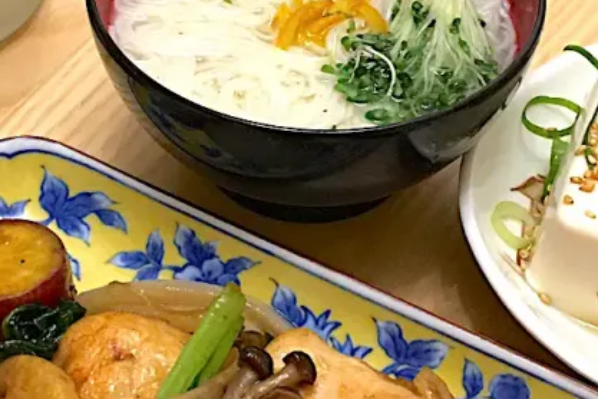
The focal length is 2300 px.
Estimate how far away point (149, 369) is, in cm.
54.0
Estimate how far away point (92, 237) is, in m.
0.61
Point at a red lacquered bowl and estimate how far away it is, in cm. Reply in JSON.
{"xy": [307, 151], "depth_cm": 56.4}
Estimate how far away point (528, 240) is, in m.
0.60
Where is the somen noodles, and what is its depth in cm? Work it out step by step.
Location: (316, 19)
Opposite edges: (115, 12), (511, 26)
Span in the image = sqrt((511 - 115)**2 + (26 - 12)**2) = 396 px
Actual span ~ 10.8 cm
Depth = focal length * actual span / span in the image = 2300 * 10.8 / 396 = 62.7 cm
